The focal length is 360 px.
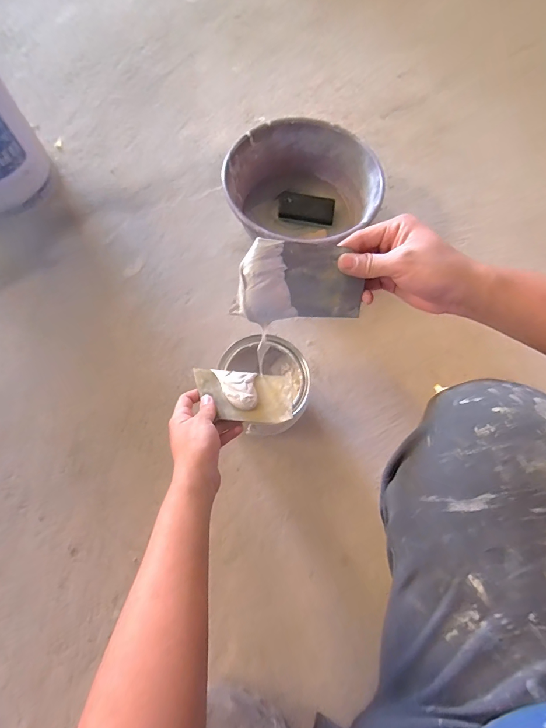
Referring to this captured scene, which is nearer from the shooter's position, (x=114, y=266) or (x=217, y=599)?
(x=217, y=599)

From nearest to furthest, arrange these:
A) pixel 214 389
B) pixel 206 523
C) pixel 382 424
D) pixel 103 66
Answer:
pixel 206 523
pixel 214 389
pixel 382 424
pixel 103 66

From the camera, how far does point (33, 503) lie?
0.661m

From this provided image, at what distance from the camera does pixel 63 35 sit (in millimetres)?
1111

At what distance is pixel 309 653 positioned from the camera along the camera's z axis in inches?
23.21

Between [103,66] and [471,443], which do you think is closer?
[471,443]

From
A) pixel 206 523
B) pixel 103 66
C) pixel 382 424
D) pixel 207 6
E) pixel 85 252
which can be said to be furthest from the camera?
pixel 207 6

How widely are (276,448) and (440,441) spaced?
0.432m

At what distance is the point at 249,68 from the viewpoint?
108.7 centimetres

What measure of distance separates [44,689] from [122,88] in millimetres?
1386

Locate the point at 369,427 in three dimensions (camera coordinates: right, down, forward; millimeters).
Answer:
(203, 133, 751)

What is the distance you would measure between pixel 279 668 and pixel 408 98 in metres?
1.410

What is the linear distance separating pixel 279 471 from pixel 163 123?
3.223 ft

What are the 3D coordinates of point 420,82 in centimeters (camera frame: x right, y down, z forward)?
(44.0, -84.1, 106.8)

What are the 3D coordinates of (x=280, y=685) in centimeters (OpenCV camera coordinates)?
(1.2, 51.7, 57.4)

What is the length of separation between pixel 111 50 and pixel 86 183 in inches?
21.23

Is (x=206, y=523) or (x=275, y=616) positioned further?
(x=275, y=616)

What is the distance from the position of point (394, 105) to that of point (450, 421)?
3.628 ft

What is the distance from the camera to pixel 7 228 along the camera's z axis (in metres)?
0.835

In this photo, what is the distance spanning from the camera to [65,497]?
664 mm

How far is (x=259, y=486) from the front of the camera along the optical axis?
691 millimetres

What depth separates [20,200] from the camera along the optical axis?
32.43 inches

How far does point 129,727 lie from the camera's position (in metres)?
0.224
